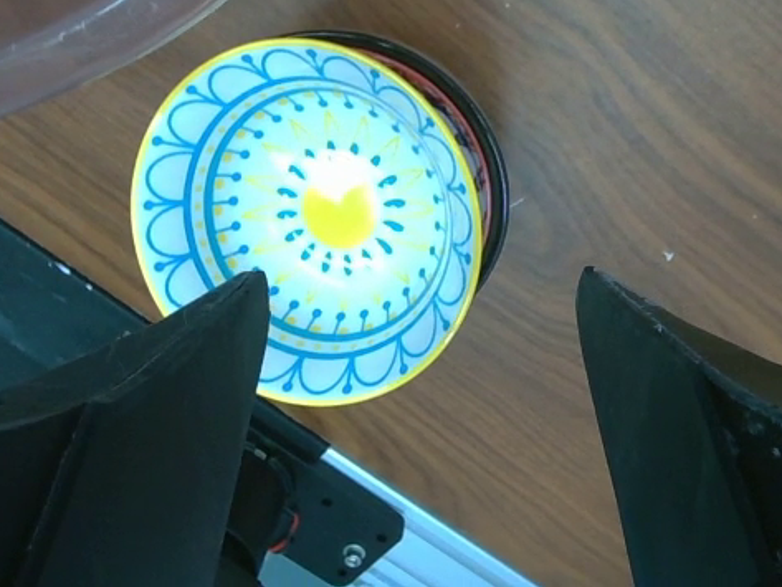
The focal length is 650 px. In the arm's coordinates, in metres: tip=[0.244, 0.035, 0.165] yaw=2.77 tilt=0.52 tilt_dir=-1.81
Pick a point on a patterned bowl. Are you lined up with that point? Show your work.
Patterned bowl: pixel (306, 217)
Going straight down, the gripper lands at: (438, 183)
Gap right in the image ≈ -0.054 m
Gap up in the image ≈ -0.027 m
Image right, in the arm's axes = (cos(yaw), sin(yaw)) = (cos(2.77), sin(2.77)) = (-0.932, 0.363)
Image up, in the arm's axes = (-sin(yaw), cos(yaw)) = (-0.363, -0.932)
Move = gap right * image right + gap up * image up = -0.054 * (-0.932, 0.363) + (-0.027) * (-0.363, -0.932) = (0.060, 0.006) m
New position = tip + move = (0.244, 0.035) + (0.060, 0.006) = (0.304, 0.041) m
Distance to move = sqrt(0.060^2 + 0.006^2) = 0.060 m
Lined up (within 0.02 m)? 0.060 >= 0.02, so no
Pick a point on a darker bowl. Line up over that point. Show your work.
Darker bowl: pixel (475, 151)
Going straight down, the gripper lands at: (438, 183)
Gap right in the image ≈ 0.012 m
Gap up in the image ≈ 0.010 m
Image right, in the arm's axes = (cos(yaw), sin(yaw)) = (cos(2.77), sin(2.77)) = (-0.932, 0.363)
Image up, in the arm's axes = (-sin(yaw), cos(yaw)) = (-0.363, -0.932)
Move = gap right * image right + gap up * image up = 0.012 * (-0.932, 0.363) + 0.010 * (-0.363, -0.932) = (-0.015, -0.005) m
New position = tip + move = (0.244, 0.035) + (-0.015, -0.005) = (0.229, 0.030) m
Distance to move = sqrt((-0.015)^2 + (-0.005)^2) = 0.016 m
Lined up before the move (within 0.02 m)? 0.016 < 0.02, so yes
